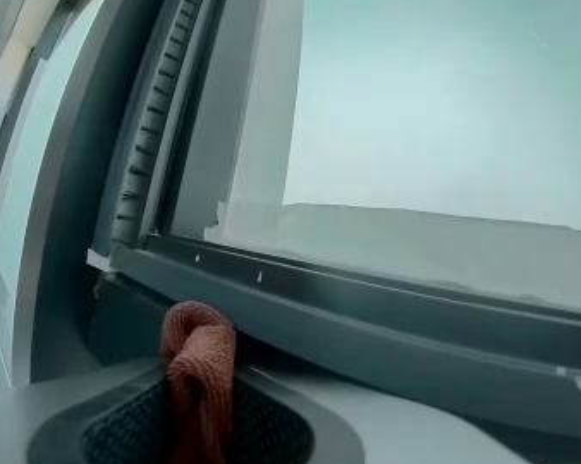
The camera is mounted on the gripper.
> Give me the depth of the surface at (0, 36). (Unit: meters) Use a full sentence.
The range from the camera to the surface at (0, 36) is 1.173 meters.
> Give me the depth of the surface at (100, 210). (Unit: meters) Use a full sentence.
The range from the camera to the surface at (100, 210) is 0.136 meters.
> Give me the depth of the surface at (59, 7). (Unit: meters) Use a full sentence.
The range from the camera to the surface at (59, 7) is 0.976 meters.
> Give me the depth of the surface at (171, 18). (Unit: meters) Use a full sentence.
The range from the camera to the surface at (171, 18) is 0.142 meters.
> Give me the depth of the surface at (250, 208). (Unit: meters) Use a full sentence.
The range from the camera to the surface at (250, 208) is 0.194 meters.
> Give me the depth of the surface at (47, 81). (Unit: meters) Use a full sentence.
The range from the camera to the surface at (47, 81) is 0.796 meters.
